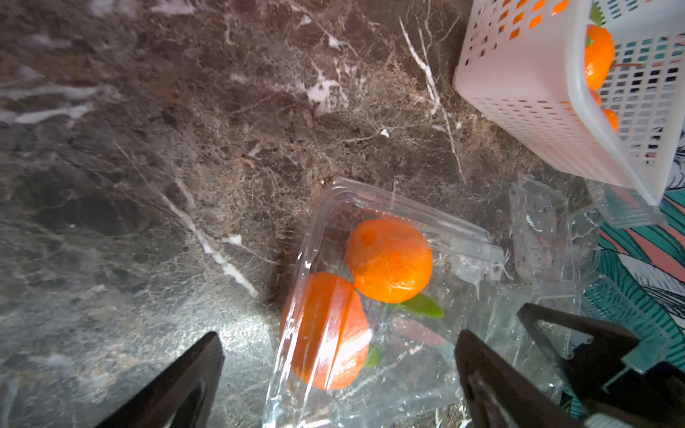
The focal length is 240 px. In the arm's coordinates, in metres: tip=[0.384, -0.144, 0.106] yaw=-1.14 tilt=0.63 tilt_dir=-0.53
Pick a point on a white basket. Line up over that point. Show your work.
White basket: at (519, 75)
Where the gripper would land: (271, 268)
Offset right in the picture ≈ 0.160 m
Offset up in the picture ≈ 0.129 m
Picture right, in the arm's axes = (cos(yaw), sin(yaw)) = (cos(-1.14), sin(-1.14)) = (0.418, -0.909)
Picture up, in the arm's axes = (-sin(yaw), cos(yaw)) = (0.909, 0.418)
Move = offset right × picture right + offset up × picture up = 0.160 × (0.418, -0.909) + 0.129 × (0.909, 0.418) = (0.184, -0.092) m
Target = tip + move = (0.384, -0.144) + (0.184, -0.092) = (0.568, -0.236) m
Length of the move = √(0.184² + (-0.092)²) = 0.206 m
Lined up before moving (within 0.02 m)? 0.206 ≥ 0.02, so no
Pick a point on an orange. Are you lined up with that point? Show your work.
Orange: at (389, 256)
Where the gripper would land: (271, 268)
Offset right in the picture ≈ 0.058 m
Offset up in the picture ≈ 0.015 m
Picture right, in the arm's axes = (cos(yaw), sin(yaw)) = (cos(-1.14), sin(-1.14)) = (0.418, -0.909)
Picture up, in the arm's axes = (-sin(yaw), cos(yaw)) = (0.909, 0.418)
Move = offset right × picture right + offset up × picture up = 0.058 × (0.418, -0.909) + 0.015 × (0.909, 0.418) = (0.038, -0.046) m
Target = tip + move = (0.384, -0.144) + (0.038, -0.046) = (0.422, -0.190) m
Length of the move = √(0.038² + (-0.046)²) = 0.060 m
Lined up (within 0.02 m)? 0.060 ≥ 0.02, so no
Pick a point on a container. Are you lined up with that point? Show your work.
Container: at (407, 381)
Where the gripper would land: (271, 268)
Offset right in the picture ≈ 0.148 m
Offset up in the picture ≈ -0.152 m
Picture right, in the arm's axes = (cos(yaw), sin(yaw)) = (cos(-1.14), sin(-1.14)) = (0.418, -0.909)
Picture up, in the arm's axes = (-sin(yaw), cos(yaw)) = (0.909, 0.418)
Move = offset right × picture right + offset up × picture up = 0.148 × (0.418, -0.909) + (-0.152) × (0.909, 0.418) = (-0.076, -0.198) m
Target = tip + move = (0.384, -0.144) + (-0.076, -0.198) = (0.308, -0.342) m
Length of the move = √((-0.076)² + (-0.198)²) = 0.212 m
Lined up (within 0.02 m)? 0.212 ≥ 0.02, so no
